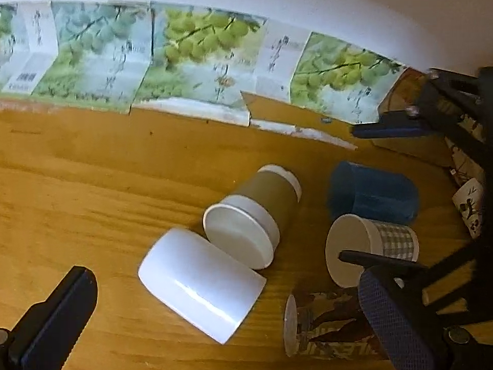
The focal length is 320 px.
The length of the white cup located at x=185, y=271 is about 8.8 cm.
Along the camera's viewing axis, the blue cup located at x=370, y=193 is 29.7 cm out.
